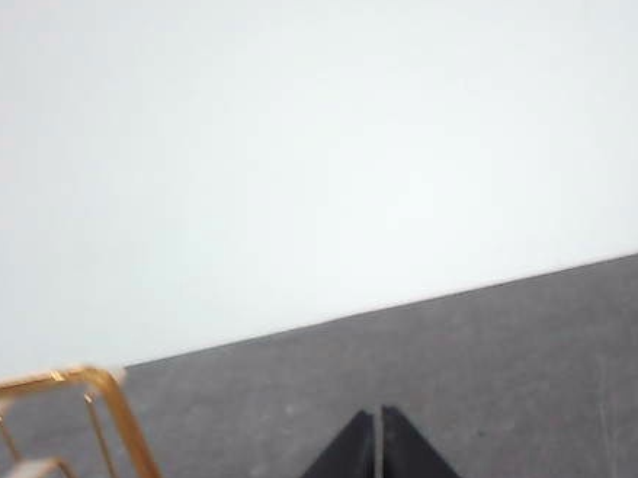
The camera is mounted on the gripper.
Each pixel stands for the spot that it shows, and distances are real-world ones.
Going straight from the spot at pixel <364, 160> to the spot at pixel <233, 375> covers 0.270 m.
Looking through the camera, the spot at pixel <233, 375> is about 0.709 m away.
The distance of the spot at pixel <128, 321> from the spot at pixel <179, 438> is about 0.233 m.
The spot at pixel <109, 331> sits 0.815 m from the camera.
The spot at pixel <163, 127> lies at a distance from the spot at pixel <109, 331> of about 0.263 m.
